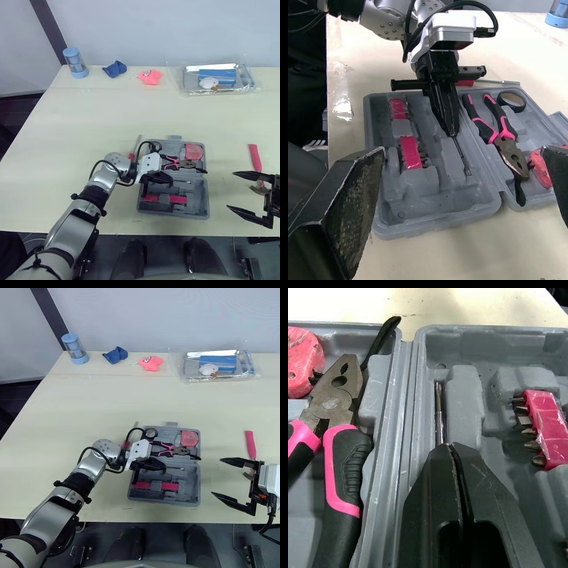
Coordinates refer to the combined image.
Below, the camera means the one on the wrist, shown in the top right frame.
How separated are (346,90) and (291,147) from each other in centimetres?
13.5

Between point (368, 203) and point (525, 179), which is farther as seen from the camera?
point (525, 179)

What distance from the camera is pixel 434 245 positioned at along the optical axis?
0.610ft

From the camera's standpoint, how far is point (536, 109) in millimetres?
324

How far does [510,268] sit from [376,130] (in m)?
0.19

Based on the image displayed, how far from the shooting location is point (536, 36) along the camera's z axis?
2.096 feet

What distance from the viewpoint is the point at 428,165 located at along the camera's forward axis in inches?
9.36

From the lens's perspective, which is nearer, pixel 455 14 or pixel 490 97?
pixel 455 14

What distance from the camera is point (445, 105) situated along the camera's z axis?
0.27m

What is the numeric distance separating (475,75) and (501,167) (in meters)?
0.12

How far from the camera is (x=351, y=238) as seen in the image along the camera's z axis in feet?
0.22

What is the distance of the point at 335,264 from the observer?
0.06 metres

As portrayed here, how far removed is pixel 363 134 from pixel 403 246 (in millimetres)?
142

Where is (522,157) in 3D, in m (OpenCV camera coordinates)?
(0.105, 0.020, 0.249)

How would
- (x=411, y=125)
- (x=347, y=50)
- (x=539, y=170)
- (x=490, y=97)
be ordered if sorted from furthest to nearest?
(x=347, y=50) > (x=490, y=97) > (x=411, y=125) > (x=539, y=170)

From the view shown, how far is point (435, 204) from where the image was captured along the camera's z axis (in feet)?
0.69

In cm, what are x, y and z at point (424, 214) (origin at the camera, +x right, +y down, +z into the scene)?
(-0.3, 6.7, 20.5)
